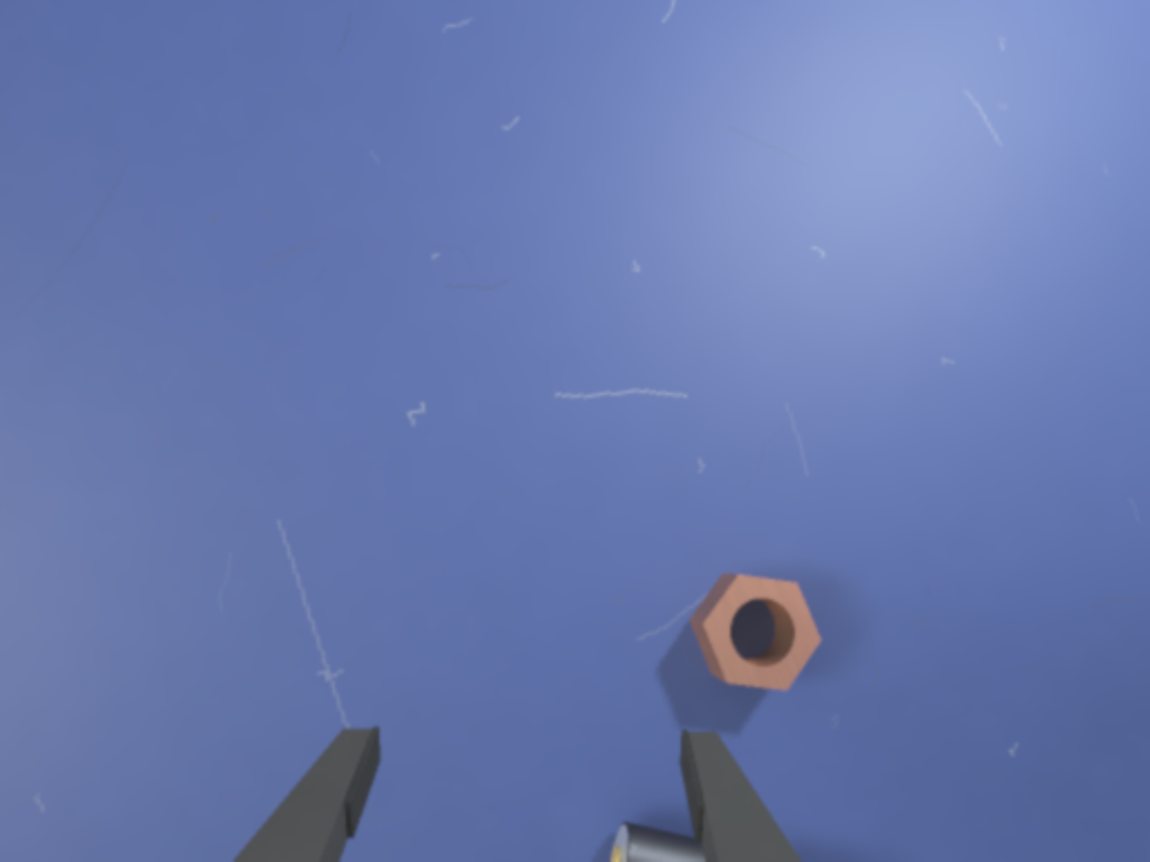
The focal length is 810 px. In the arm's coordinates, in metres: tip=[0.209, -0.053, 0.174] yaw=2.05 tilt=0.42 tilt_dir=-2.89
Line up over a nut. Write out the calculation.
Nut: at (782, 645)
Spot straight below the gripper: (511, 667)
Offset right in the picture ≈ 0.083 m
Offset up in the picture ≈ 0.008 m
Picture right, in the arm's axes = (cos(yaw), sin(yaw)) = (cos(2.05), sin(2.05)) = (-0.461, 0.887)
Picture up, in the arm's axes = (-sin(yaw), cos(yaw)) = (-0.887, -0.461)
Move = offset right × picture right + offset up × picture up = 0.083 × (-0.461, 0.887) + 0.008 × (-0.887, -0.461) = (-0.045, 0.070) m
New position = tip + move = (0.209, -0.053) + (-0.045, 0.070) = (0.164, 0.017) m
Distance to move = √((-0.045)² + 0.070²) = 0.083 m
Lined up to begin with (within 0.02 m)? 0.083 ≥ 0.02, so no
